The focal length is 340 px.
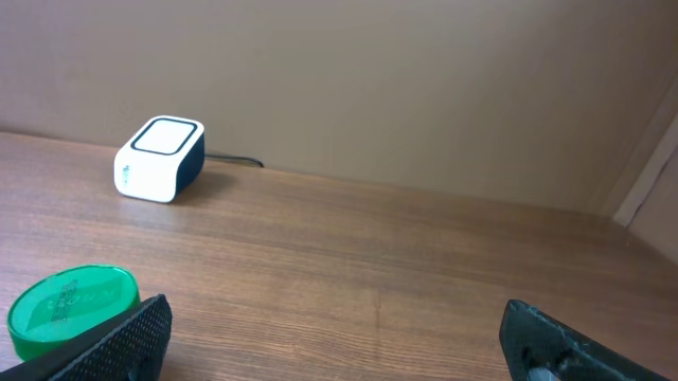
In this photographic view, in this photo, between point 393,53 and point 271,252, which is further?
point 393,53

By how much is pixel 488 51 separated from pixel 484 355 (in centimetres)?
44.1

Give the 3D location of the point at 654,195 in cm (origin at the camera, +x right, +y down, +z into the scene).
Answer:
(55.4, 1.1, 59.2)

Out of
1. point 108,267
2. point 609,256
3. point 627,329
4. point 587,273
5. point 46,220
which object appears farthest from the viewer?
point 609,256

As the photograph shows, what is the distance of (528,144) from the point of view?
0.599m

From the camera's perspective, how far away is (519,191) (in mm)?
639

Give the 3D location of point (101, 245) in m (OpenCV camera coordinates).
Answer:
(-0.262, 0.062, 0.381)

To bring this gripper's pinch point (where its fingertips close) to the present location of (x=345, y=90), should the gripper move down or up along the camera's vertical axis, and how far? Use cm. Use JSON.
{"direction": "up", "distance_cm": 19.9}

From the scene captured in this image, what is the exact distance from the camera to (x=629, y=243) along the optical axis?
564 millimetres

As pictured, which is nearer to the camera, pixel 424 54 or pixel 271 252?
pixel 271 252

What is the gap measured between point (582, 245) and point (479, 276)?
241mm

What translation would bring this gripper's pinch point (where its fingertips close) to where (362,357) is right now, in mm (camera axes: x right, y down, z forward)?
(24, 111, 202)

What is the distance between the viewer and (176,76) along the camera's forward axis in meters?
0.569

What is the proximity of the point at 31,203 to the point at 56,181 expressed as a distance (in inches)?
2.50

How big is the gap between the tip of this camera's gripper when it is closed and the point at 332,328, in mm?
246

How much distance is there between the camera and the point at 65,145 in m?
0.592

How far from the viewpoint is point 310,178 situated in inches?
24.18

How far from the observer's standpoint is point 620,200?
2.093ft

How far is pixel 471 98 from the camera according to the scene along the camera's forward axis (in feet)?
1.865

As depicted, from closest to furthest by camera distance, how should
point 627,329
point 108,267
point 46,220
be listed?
point 108,267
point 627,329
point 46,220

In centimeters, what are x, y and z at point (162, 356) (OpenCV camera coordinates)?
(-4.7, 4.5, 9.2)

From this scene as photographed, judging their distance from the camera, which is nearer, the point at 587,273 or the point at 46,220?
the point at 46,220

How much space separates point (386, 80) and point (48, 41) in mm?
551

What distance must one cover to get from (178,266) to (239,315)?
0.329 ft

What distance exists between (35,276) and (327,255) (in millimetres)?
294

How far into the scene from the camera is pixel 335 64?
1.808ft

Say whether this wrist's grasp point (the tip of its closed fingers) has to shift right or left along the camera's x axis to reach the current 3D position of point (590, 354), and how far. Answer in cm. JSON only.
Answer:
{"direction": "right", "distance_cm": 4.8}
